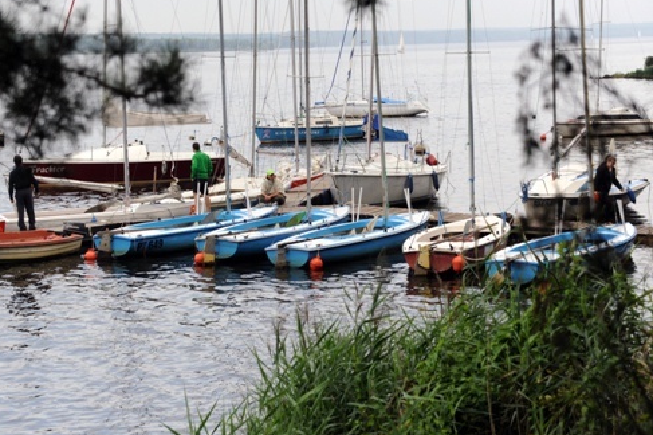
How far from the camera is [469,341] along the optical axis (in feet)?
31.5

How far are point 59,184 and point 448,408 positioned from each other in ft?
107

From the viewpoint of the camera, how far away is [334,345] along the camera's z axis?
33.2ft

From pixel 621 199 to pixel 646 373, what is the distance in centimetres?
1666

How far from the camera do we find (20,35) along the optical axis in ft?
25.7

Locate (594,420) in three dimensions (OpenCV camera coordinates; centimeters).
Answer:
(173, 131, 800)

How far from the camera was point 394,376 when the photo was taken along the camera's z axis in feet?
31.6

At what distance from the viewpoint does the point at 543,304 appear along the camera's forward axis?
894 cm

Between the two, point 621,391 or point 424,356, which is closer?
point 621,391

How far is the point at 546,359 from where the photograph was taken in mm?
9047

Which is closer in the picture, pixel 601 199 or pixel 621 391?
pixel 621 391

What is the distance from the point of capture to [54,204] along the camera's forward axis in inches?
1496

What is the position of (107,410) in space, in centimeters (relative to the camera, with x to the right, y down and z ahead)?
(-264, 232, 1490)

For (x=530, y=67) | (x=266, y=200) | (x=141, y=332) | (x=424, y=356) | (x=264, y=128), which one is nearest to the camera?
(x=530, y=67)

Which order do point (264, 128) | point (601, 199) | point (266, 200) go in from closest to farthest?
point (601, 199) < point (266, 200) < point (264, 128)

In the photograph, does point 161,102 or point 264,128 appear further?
point 264,128

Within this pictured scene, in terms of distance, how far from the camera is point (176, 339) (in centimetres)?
1855

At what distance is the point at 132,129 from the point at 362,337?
6914 cm

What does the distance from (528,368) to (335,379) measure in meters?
1.60

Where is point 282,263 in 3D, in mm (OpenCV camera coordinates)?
(-853, 892, 23816)

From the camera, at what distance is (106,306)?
69.8 ft

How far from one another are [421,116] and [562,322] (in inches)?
2667

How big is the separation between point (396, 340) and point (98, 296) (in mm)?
12987
